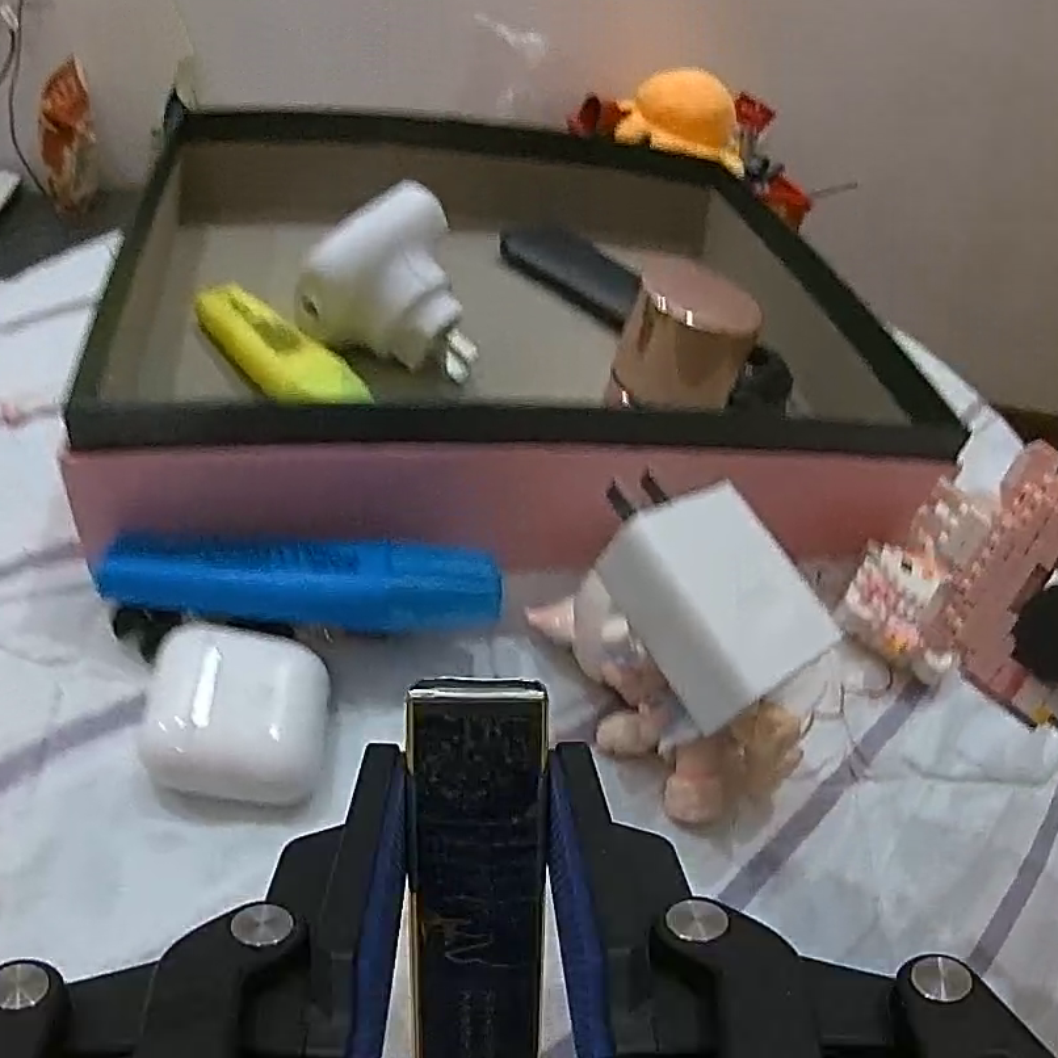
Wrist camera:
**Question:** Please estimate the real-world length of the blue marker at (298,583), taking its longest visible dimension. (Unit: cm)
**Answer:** 10.4 centimeters.

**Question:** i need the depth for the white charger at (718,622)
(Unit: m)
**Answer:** 0.172 meters.

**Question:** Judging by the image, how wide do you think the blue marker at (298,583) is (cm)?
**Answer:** 2.2 centimeters.

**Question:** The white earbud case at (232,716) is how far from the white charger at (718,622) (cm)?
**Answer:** 11.0 centimeters.

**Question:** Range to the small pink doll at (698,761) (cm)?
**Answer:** 19.4 centimeters.

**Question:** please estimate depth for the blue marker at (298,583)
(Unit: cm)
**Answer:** 19.4 centimeters.

